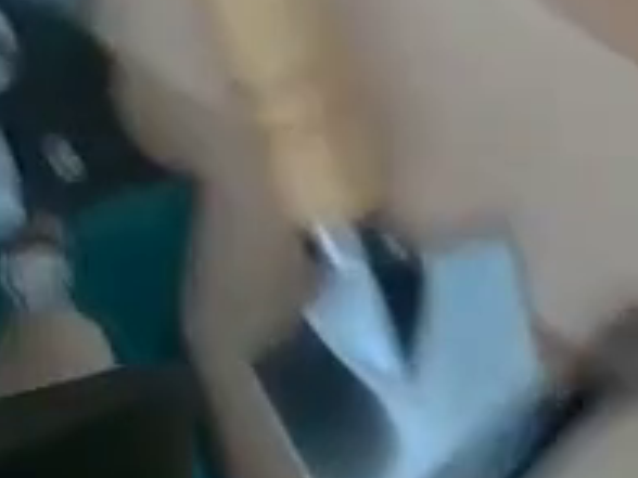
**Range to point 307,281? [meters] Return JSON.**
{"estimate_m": 0.184}

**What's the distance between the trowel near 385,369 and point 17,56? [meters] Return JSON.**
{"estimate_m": 0.081}

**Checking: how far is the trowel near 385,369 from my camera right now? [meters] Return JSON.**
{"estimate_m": 0.185}

